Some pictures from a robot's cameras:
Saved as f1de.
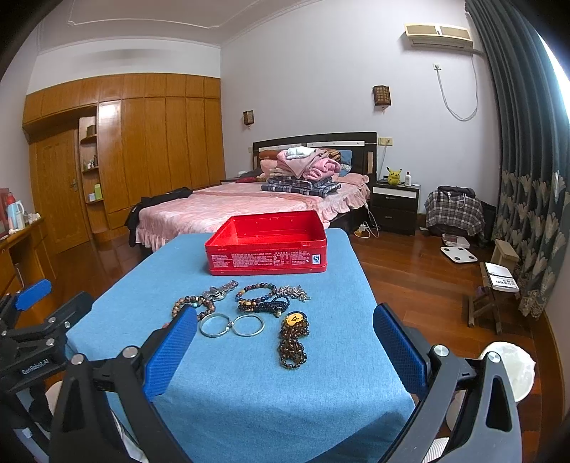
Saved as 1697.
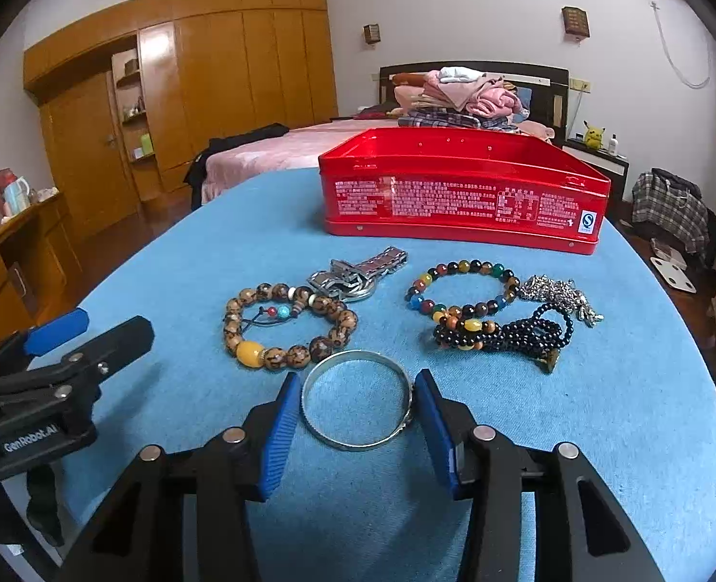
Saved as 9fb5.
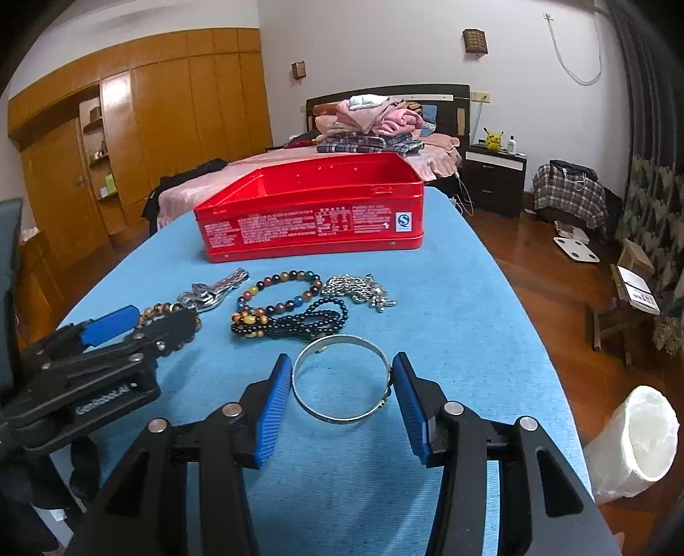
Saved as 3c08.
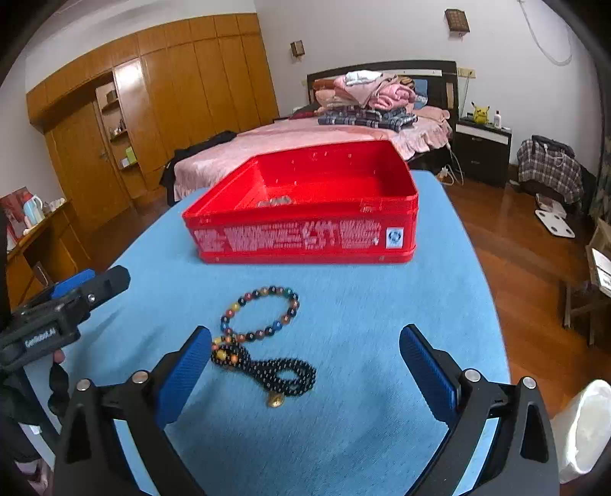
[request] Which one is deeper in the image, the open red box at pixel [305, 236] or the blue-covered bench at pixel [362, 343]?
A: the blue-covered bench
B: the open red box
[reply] B
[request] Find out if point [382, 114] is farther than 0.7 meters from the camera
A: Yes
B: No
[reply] A
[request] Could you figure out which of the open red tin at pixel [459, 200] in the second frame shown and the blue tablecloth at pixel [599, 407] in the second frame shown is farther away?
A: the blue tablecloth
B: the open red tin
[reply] B
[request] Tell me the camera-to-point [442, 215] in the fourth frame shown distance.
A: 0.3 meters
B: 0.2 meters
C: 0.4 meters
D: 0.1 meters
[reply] A
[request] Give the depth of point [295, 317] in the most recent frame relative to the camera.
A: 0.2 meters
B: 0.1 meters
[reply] A
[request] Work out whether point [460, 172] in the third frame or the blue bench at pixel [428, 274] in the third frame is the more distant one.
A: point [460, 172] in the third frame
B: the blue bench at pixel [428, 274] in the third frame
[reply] A
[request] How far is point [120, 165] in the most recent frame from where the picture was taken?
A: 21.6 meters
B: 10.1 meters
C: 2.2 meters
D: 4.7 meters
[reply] C
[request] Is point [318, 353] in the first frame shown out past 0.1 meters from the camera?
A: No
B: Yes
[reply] B
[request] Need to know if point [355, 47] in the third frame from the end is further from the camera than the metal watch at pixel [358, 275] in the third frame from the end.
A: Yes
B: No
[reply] A
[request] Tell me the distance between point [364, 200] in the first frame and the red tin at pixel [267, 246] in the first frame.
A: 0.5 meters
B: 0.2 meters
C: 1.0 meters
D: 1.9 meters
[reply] D
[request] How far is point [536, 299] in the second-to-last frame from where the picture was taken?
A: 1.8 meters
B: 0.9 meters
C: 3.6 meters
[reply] B
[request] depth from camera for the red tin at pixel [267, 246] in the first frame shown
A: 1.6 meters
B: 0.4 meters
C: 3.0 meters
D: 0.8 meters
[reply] B
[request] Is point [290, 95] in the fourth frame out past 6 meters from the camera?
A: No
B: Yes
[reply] A
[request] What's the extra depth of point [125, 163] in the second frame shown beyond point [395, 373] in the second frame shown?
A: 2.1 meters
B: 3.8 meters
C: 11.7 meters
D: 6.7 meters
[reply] A
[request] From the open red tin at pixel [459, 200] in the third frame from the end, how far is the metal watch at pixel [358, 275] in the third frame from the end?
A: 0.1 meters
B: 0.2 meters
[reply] A
